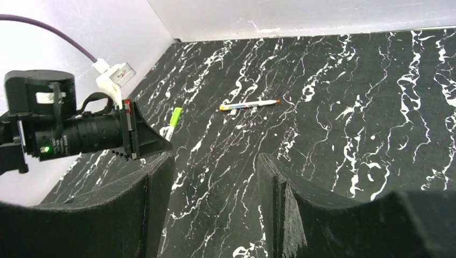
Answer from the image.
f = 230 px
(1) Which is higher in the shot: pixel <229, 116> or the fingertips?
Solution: pixel <229, 116>
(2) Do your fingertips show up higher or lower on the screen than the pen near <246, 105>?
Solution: lower
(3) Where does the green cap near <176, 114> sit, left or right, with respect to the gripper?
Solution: left
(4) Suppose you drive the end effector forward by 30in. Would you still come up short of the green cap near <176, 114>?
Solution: no
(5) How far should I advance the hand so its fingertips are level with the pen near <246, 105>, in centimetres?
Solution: 27.9cm
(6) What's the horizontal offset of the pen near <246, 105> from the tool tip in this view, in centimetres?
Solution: right 5.1cm
